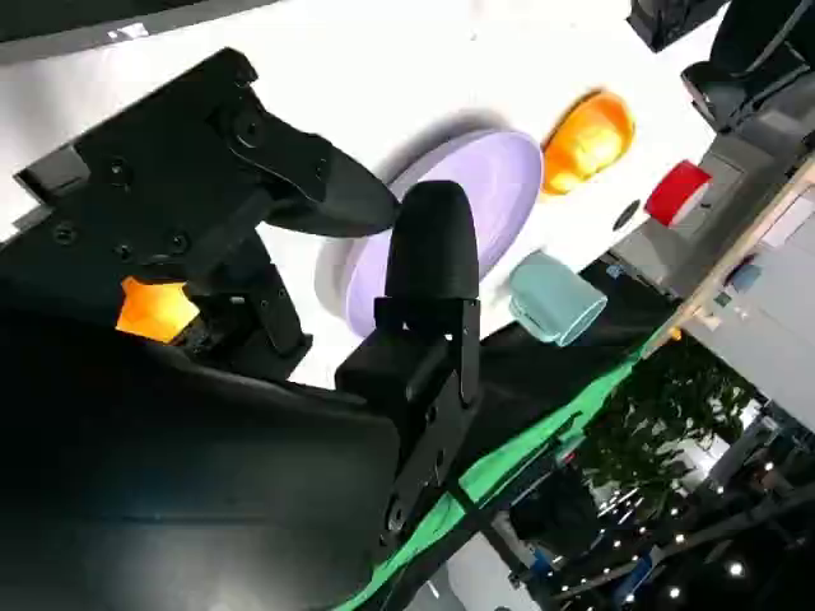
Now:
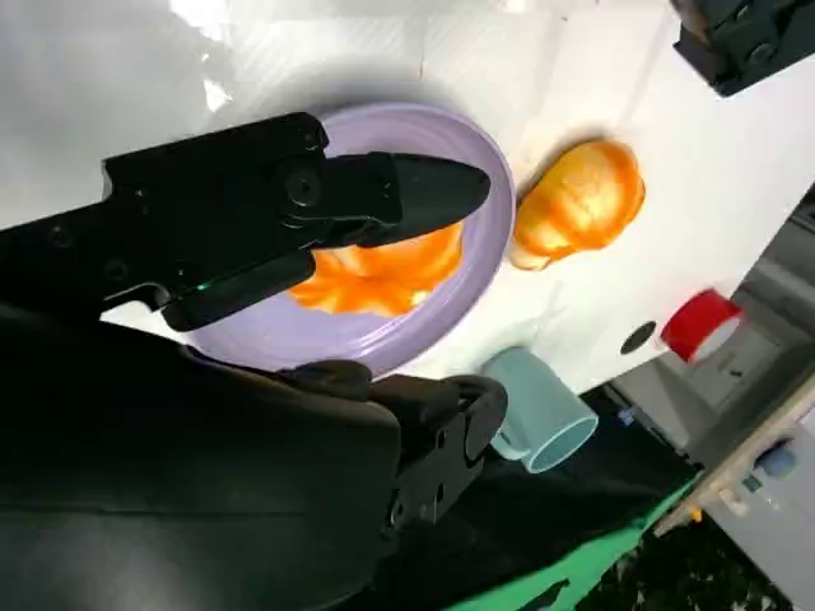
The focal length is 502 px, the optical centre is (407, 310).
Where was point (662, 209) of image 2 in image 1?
[644, 119]
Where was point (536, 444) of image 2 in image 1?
[563, 328]
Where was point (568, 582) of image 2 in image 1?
[581, 412]
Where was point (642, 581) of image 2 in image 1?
[632, 395]
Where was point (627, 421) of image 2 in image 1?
[615, 275]
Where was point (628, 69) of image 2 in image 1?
[618, 38]
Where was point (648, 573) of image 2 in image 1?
[638, 387]
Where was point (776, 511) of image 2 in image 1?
[744, 318]
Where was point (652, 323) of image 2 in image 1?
[637, 201]
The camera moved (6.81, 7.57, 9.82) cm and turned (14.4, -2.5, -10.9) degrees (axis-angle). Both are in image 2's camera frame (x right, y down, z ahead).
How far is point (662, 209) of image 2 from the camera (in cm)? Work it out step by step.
Same point in image 1: (644, 119)
Lens distortion: small
With the camera's turn undone = (644, 119) rotated by (-14.4, 2.5, 10.9) degrees = (678, 298)
Disparity in y = 298 - 209 = 89 px
Pixels from centre = 298 - 310 = -12 px
Depth = (focal length * move down - pixels from centre * move ahead) / disparity = (502 * 7.57 - (-12) * 9.82) / 89 = (3800.14 - (-117.84)) / 89 = 3917.98 / 89 = 44.0 cm
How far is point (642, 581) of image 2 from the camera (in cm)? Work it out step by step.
Same point in image 1: (632, 395)
Lens distortion: small
With the camera's turn undone = (632, 395) rotated by (-14.4, 2.5, 10.9) degrees = (646, 586)
Disparity in y = 586 - 581 = 5 px, too small to triangulate
Estimated depth ≈ 348.5 cm
